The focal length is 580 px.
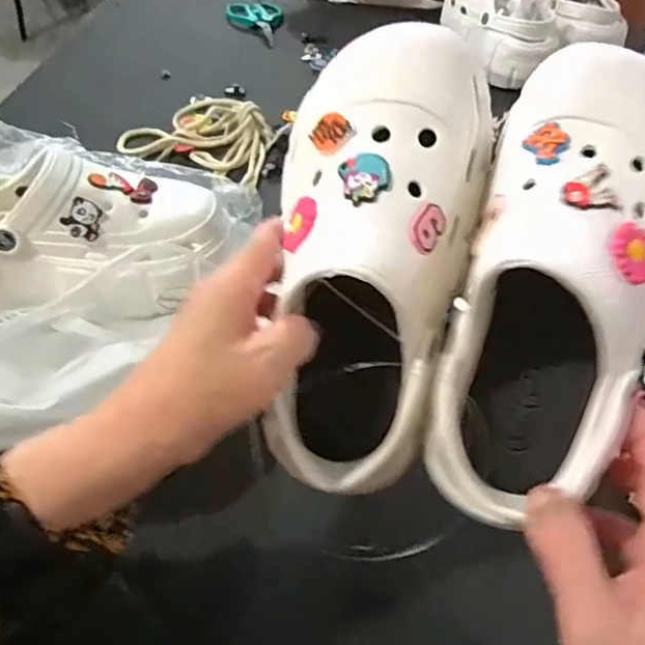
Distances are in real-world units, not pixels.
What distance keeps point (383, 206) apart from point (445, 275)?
57 millimetres

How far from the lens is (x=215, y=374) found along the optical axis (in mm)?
253

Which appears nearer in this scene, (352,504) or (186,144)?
(352,504)

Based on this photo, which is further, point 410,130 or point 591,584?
point 410,130

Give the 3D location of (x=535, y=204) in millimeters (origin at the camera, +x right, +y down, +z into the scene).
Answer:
(97, -54, 253)

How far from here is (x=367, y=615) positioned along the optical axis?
373 mm

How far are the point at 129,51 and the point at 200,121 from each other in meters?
0.223

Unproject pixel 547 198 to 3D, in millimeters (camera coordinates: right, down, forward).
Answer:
(102, -56, 252)

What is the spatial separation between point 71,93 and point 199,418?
667 millimetres

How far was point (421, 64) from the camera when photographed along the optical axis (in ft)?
0.889

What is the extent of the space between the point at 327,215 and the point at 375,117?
5.5cm

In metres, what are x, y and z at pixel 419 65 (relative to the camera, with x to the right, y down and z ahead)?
(0.047, -0.124, 0.271)

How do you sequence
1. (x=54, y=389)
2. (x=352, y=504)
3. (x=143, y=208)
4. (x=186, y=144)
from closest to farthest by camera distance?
(x=54, y=389)
(x=352, y=504)
(x=143, y=208)
(x=186, y=144)

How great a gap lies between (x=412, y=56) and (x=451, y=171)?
0.059 m

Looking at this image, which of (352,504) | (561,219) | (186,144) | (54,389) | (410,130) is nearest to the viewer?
(561,219)

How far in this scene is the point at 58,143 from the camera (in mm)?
563

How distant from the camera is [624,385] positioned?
9.84 inches

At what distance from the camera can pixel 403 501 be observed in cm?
38.8

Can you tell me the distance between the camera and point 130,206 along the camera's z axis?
470mm

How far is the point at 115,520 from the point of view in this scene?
0.279 meters

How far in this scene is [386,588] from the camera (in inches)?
14.84

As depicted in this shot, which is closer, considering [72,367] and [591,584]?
[591,584]

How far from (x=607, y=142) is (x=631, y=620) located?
0.203 metres
